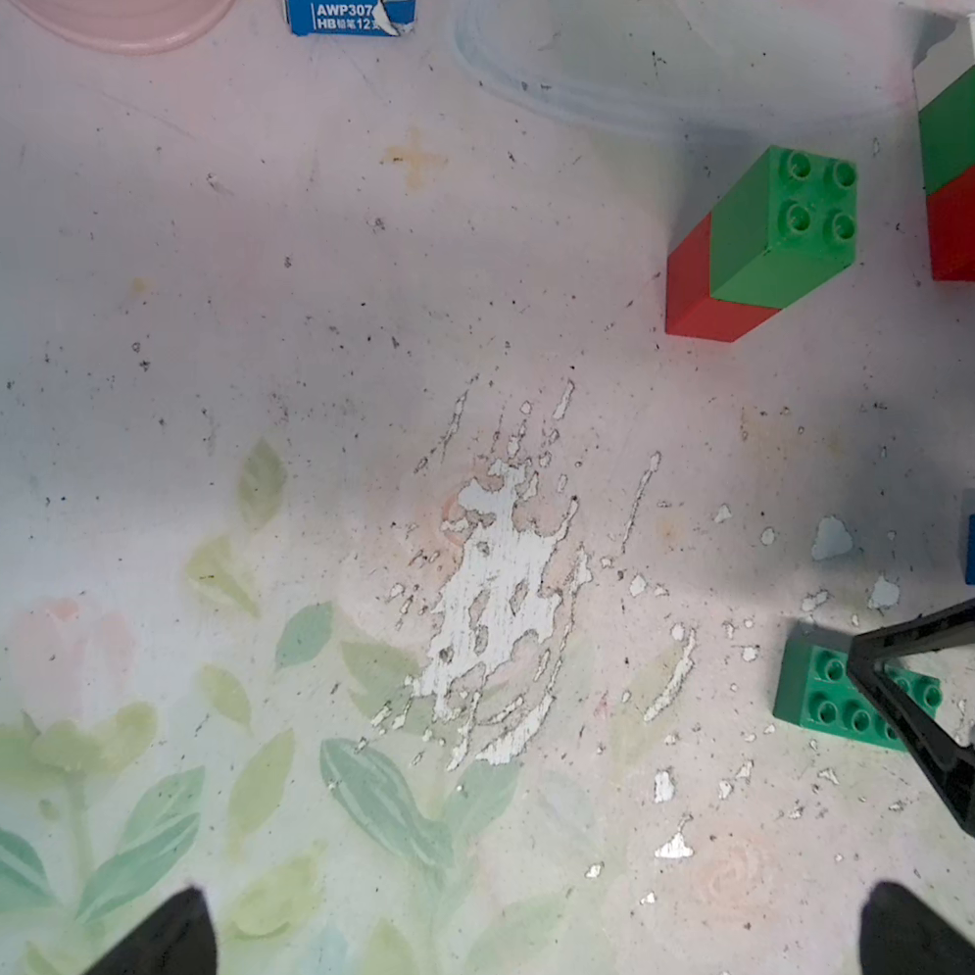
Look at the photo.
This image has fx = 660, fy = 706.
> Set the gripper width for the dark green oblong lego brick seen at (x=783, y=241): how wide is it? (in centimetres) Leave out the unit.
5
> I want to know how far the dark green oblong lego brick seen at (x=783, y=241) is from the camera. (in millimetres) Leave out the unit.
212
